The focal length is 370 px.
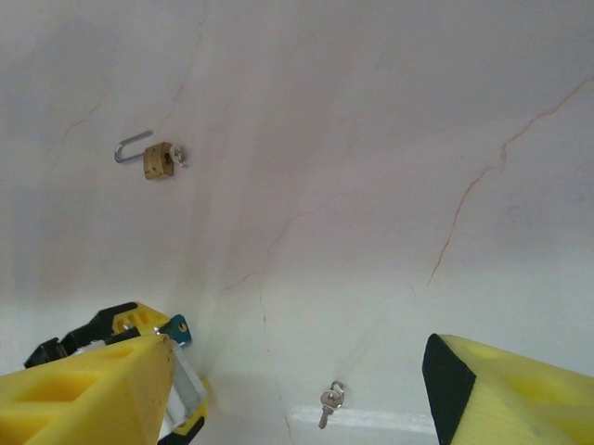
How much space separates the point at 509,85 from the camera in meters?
0.195

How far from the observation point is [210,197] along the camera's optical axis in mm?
303

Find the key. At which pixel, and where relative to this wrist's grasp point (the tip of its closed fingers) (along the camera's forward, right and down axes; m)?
(329, 401), offset (0.150, 0.021, 0.087)

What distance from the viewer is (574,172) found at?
180mm

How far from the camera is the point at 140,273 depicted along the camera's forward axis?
0.347m

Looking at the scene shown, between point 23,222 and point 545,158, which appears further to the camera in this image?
point 23,222

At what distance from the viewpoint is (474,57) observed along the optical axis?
0.204 m

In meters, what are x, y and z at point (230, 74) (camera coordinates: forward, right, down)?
(0.295, -0.052, -0.120)

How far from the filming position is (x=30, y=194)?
0.462 m

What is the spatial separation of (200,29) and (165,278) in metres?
0.222

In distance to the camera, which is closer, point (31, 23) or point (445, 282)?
point (445, 282)

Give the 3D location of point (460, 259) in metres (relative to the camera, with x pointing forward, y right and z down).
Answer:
(0.205, 0.094, 0.021)

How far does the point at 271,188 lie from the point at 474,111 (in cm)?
14.2

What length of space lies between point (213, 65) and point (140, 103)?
97 mm

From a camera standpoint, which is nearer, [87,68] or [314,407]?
[314,407]

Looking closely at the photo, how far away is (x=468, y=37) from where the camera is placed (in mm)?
205

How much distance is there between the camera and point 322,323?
0.248 m

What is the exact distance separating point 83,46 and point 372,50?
34.6cm
